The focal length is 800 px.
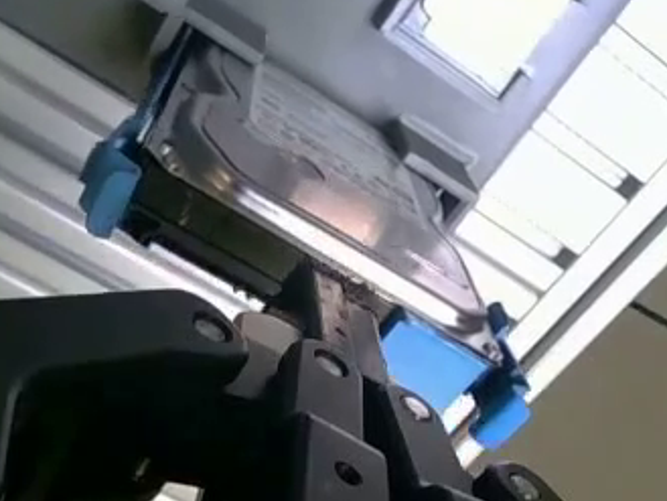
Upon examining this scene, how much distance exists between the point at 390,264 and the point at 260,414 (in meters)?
0.098

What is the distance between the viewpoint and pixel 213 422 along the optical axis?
103 mm

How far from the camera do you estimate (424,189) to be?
0.280m

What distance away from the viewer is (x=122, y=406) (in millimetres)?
94

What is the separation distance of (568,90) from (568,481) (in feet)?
4.250

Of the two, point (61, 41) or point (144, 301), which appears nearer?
point (144, 301)

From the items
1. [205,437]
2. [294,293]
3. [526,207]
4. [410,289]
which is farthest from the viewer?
[526,207]

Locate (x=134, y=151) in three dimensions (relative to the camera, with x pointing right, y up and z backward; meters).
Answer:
(-0.043, 0.021, -0.175)

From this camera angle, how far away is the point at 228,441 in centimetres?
10.3

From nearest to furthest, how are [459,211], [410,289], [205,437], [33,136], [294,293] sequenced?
[205,437] → [294,293] → [410,289] → [459,211] → [33,136]

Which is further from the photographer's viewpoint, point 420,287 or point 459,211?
point 459,211

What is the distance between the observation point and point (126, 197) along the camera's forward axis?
0.545 feet

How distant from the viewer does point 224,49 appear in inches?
10.62

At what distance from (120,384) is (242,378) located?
0.065ft

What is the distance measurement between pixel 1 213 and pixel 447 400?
227 millimetres

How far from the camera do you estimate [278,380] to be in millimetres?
110

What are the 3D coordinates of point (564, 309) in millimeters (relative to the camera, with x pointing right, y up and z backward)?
(107, -28, -376)

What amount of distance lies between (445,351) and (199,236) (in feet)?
0.211

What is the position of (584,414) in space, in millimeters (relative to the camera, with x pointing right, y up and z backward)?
(444, -291, -1404)

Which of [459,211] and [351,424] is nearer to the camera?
[351,424]

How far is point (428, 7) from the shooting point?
11.54 inches

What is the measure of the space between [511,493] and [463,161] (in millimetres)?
236

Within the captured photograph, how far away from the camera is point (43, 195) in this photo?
0.335 metres
